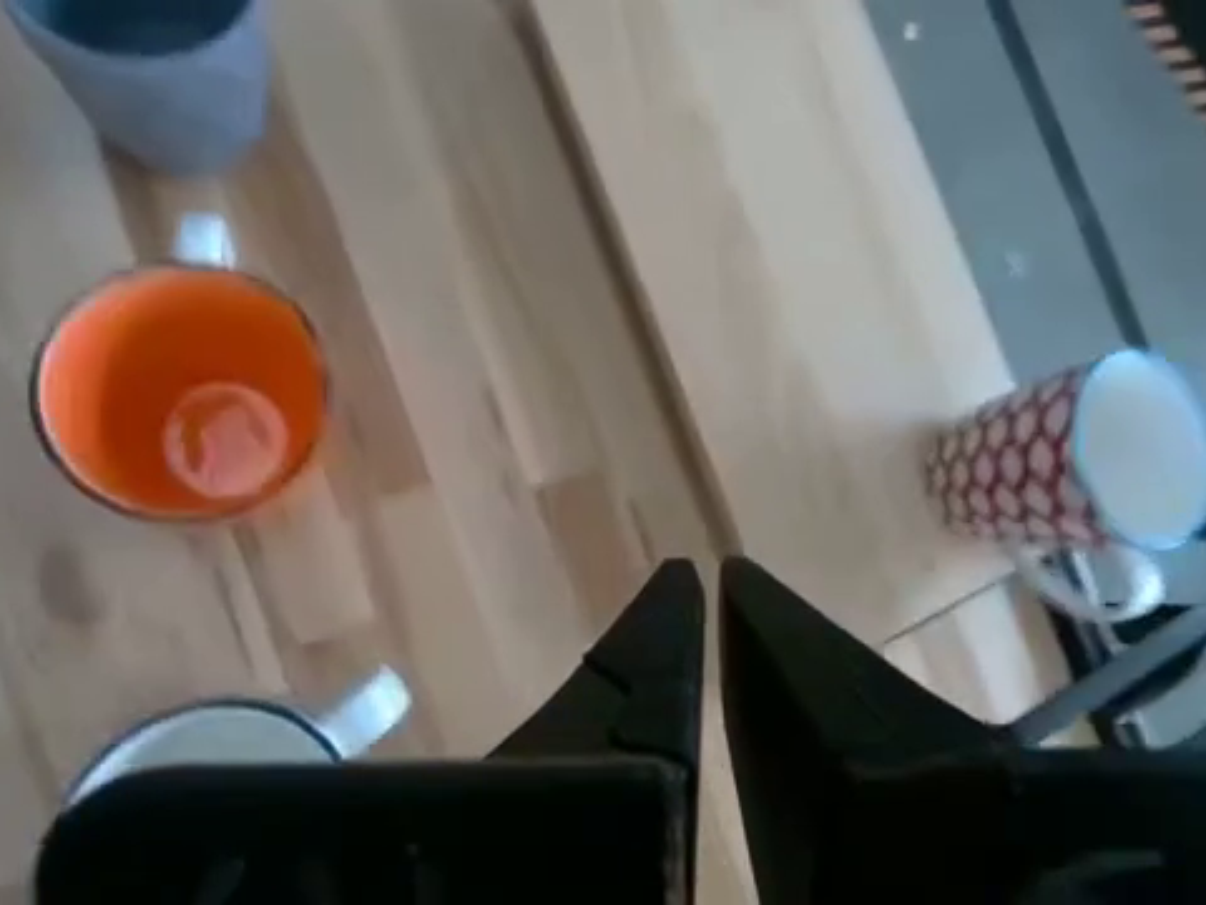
To push the handle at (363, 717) toward the patterned mug at (1071, 468), which side of the handle does my hand go on, left or right, from the camera's view?
=> Left.
Swinging the camera to the right, is the handle lost from view earlier or later than the middle of the current shot?
=> Earlier.
Suppose the patterned mug at (1071, 468) stays put and the orange mug at (179, 375) is blown toward it. Would the orange mug at (179, 375) drift to the right in the photo?
=> Yes.
